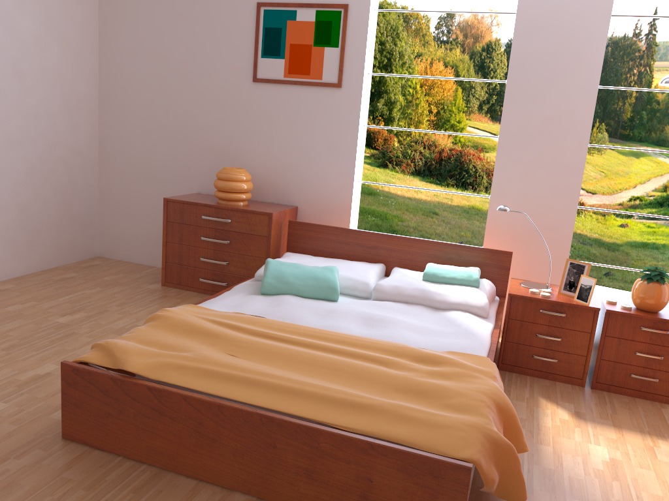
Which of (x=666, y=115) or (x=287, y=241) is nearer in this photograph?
(x=287, y=241)

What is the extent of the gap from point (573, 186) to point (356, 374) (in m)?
2.11

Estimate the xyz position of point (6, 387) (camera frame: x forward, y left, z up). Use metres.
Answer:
(2.43, 1.38, -0.57)

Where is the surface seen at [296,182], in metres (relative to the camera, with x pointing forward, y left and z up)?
(4.02, 0.26, 0.47)

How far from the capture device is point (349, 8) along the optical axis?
3699mm

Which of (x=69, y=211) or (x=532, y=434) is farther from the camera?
(x=69, y=211)

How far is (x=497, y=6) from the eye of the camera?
5.33 meters

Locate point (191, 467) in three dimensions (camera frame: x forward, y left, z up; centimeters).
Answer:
(192, 48, -72)

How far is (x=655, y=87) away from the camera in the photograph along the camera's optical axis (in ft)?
16.1

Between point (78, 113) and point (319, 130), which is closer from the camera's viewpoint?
point (319, 130)

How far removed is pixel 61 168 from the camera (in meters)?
4.19

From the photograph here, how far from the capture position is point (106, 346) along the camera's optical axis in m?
2.12

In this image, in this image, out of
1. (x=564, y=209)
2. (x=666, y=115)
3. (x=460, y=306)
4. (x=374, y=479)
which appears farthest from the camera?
(x=666, y=115)

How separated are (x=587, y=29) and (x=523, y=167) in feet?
2.76

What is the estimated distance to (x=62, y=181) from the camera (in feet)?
13.8

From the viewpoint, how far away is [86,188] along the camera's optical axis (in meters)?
4.45

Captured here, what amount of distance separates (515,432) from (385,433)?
57cm

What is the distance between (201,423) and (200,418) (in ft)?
0.06

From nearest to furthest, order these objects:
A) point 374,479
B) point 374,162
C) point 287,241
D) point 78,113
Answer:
point 374,479 → point 287,241 → point 78,113 → point 374,162

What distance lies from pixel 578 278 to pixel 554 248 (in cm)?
58

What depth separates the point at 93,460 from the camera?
198cm

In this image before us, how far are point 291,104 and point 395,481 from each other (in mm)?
2839

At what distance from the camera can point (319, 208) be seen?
3996 mm
